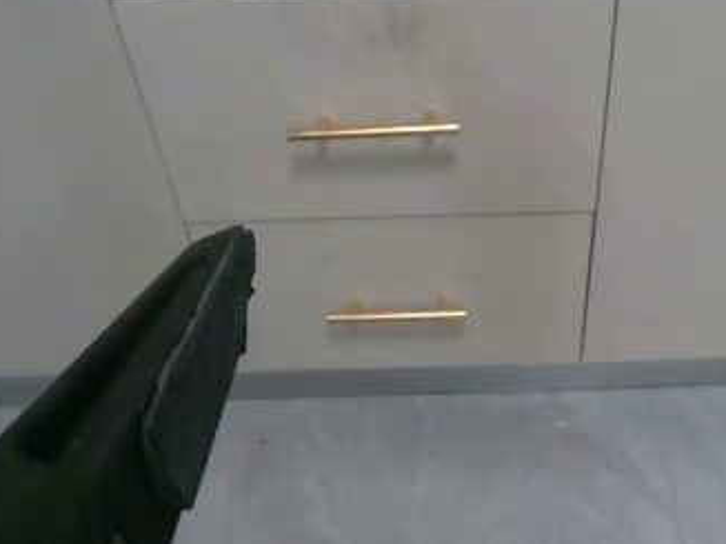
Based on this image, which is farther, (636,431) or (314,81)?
(636,431)

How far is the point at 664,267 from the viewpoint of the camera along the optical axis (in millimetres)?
775

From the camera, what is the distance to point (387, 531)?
0.851 meters

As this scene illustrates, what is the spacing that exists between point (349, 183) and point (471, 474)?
38.5 cm

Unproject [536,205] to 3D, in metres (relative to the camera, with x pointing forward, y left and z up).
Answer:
(0.733, -0.177, 0.069)

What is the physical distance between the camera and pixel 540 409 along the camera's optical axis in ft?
2.976

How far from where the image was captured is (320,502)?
88.7 cm

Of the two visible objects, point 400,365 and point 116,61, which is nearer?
point 116,61

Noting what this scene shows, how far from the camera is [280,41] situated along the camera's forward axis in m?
0.650

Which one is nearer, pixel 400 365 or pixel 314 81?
pixel 314 81

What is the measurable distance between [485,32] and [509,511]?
1.763 feet

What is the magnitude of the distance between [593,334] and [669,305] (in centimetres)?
9.9

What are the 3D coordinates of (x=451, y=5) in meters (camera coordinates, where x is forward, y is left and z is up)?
(0.615, -0.076, 0.228)

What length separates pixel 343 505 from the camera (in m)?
0.880

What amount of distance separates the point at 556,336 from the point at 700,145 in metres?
0.304

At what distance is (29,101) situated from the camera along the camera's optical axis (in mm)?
717

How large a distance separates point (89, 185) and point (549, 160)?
460mm

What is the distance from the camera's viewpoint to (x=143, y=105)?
0.706 m

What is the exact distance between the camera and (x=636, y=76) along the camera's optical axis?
0.631m

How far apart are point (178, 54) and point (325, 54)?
0.416ft

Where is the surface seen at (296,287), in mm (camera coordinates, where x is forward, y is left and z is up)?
(859, 74, -17)
